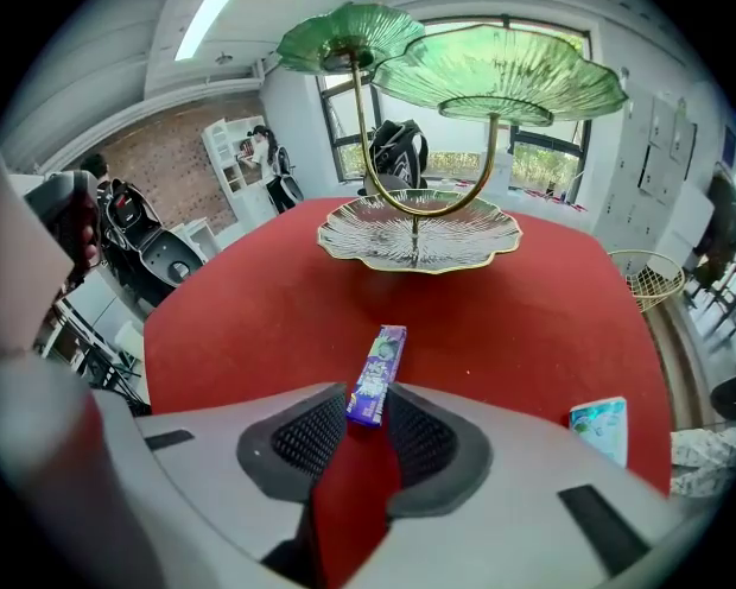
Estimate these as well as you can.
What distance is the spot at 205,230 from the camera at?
Around 1.84m.

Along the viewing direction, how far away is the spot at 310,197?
Around 3.23m.

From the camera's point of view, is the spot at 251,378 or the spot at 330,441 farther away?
The spot at 251,378.

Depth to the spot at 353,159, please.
Around 2.67m.

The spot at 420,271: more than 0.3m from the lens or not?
No.

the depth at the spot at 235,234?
Around 2.66m.

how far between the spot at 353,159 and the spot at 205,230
Around 2.55m.

